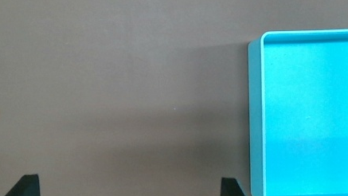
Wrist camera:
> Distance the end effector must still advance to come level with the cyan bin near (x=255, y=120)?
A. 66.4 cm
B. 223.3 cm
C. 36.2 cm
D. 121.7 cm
C
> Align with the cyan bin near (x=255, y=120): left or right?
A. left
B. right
B
